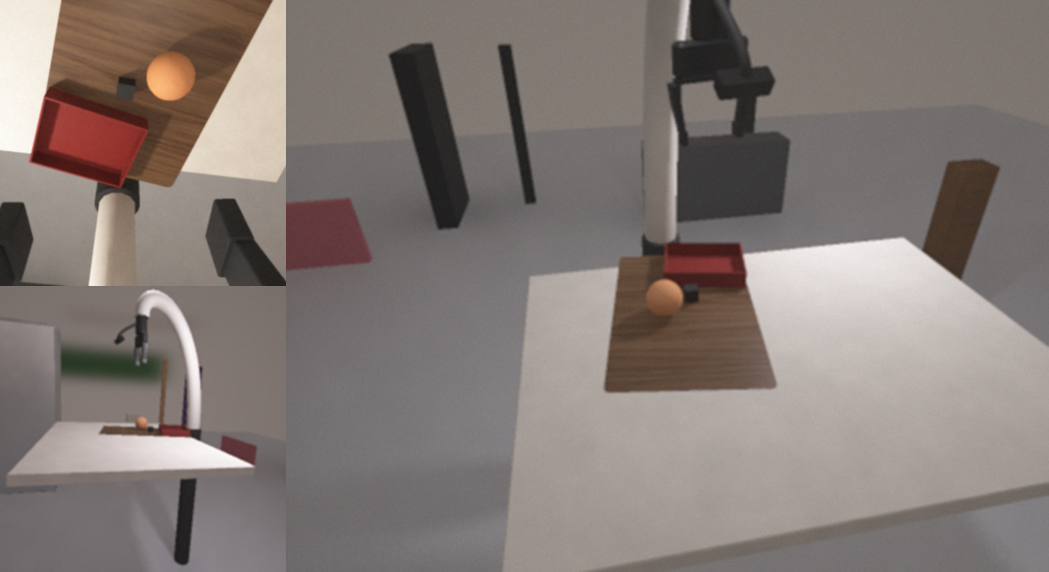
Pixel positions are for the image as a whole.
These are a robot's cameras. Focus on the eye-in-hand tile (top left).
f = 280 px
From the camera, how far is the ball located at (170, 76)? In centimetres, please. I'd say 36 cm.
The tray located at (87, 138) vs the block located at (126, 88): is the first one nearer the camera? no
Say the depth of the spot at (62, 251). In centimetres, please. 192 cm from the camera.
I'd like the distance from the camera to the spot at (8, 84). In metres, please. 0.43 m or so.
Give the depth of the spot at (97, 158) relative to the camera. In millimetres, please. Approximately 511 mm.
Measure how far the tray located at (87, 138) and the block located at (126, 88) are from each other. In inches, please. Approximately 5 in.
